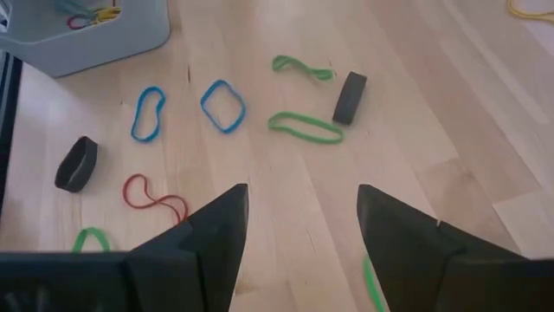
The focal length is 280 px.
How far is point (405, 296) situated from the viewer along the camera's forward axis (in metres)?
0.08

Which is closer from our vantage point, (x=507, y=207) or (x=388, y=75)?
(x=507, y=207)

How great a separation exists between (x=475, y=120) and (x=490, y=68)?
0.225 ft

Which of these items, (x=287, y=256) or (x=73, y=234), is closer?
(x=287, y=256)

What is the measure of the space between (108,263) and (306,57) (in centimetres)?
33.1

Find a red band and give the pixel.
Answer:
(154, 197)

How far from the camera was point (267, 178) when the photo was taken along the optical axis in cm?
27.9

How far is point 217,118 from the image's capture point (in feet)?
1.03

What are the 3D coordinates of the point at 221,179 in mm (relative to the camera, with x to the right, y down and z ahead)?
(-55, 25, 284)

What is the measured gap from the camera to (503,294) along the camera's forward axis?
0.05 metres

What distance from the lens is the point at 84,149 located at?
0.30 meters

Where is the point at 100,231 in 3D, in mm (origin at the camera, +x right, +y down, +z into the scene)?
(-173, 76, 277)

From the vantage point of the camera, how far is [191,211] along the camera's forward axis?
0.901 ft

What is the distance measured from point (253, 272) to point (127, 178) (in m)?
0.17

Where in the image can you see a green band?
(304, 127)

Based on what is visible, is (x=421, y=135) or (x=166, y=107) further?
(x=166, y=107)

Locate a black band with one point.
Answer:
[349, 98]

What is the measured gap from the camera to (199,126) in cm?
31.3

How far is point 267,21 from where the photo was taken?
0.37 metres

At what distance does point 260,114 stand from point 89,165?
0.632 feet
